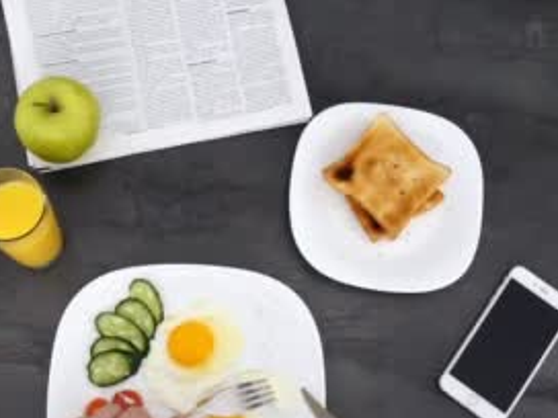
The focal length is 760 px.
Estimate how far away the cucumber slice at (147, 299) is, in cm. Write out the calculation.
Opposite edges: (129, 284), (163, 318)
Physical size ~ 6.4 cm
Size in pixels = sqrt((163 - 129)**2 + (318 - 284)**2) = 48 px
Depth = focal length * physical size / size in pixels = 760 * 6.4 / 48 = 101.3 cm
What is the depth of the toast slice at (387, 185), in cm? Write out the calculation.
Opposite edges: (362, 132), (437, 205)
Physical size ~ 14.1 cm
Size in pixels = sqrt((437 - 362)**2 + (205 - 132)**2) = 105 px
Depth = focal length * physical size / size in pixels = 760 * 14.1 / 105 = 102.1 cm
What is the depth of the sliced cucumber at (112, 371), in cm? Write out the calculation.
Opposite edges: (87, 376), (137, 360)
Physical size ~ 6.8 cm
Size in pixels = sqrt((137 - 87)**2 + (376 - 360)**2) = 52 px
Depth = focal length * physical size / size in pixels = 760 * 6.8 / 52 = 99.4 cm
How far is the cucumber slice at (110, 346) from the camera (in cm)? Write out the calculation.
Opposite edges: (89, 351), (136, 349)
Physical size ~ 6.2 cm
Size in pixels = sqrt((136 - 89)**2 + (351 - 349)**2) = 47 px
Depth = focal length * physical size / size in pixels = 760 * 6.2 / 47 = 100.3 cm
